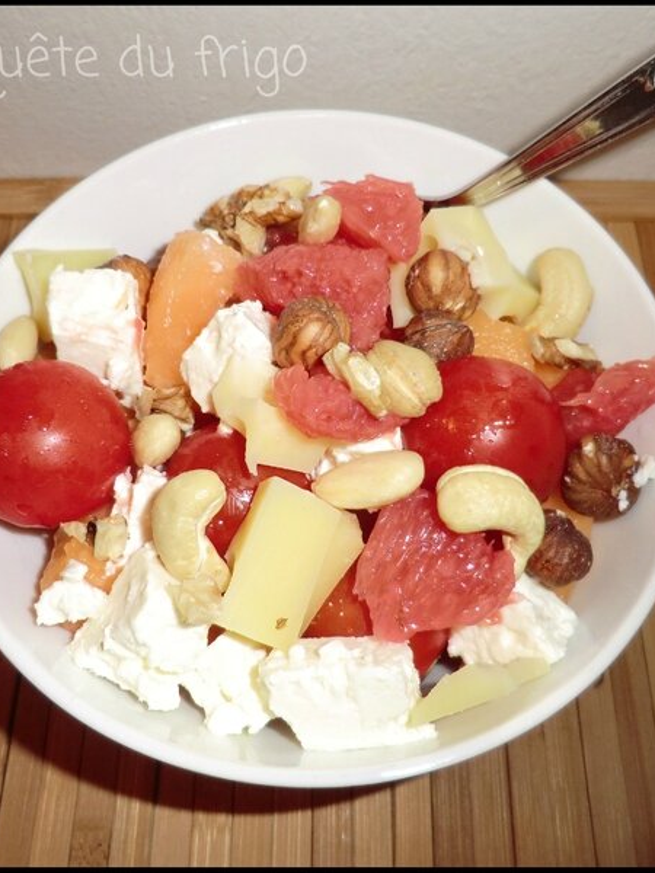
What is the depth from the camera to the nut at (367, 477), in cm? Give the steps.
Edge pixels: (322, 500), (421, 458)
Actual size parallel to the image plane ≈ 2.2 cm
Size in the image = √((421 − 322)² + (500 − 458)²) = 108 px
Focal length ≈ 810 px
Distance = focal length × actual size / size in the image = 810 × 2.2 / 108 = 16.5 cm
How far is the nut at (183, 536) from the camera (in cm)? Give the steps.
Edge pixels: (186, 472), (189, 581)
Actual size parallel to the image plane ≈ 2.2 cm
Size in the image = √((189 − 186)² + (581 − 472)²) = 109 px
Distance = focal length × actual size / size in the image = 810 × 2.2 / 109 = 16.3 cm
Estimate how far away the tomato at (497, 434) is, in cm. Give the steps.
Edge pixels: (402, 428), (565, 428)
Actual size parallel to the image plane ≈ 3.0 cm
Size in the image = 565 − 402 = 163 px
Distance = focal length × actual size / size in the image = 810 × 3.0 / 163 = 14.9 cm
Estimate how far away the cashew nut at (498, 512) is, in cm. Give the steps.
Edge pixels: (440, 477), (540, 544)
Actual size parallel to the image plane ≈ 2.4 cm
Size in the image = √((540 − 440)² + (544 − 477)²) = 120 px
Distance = focal length × actual size / size in the image = 810 × 2.4 / 120 = 16.2 cm
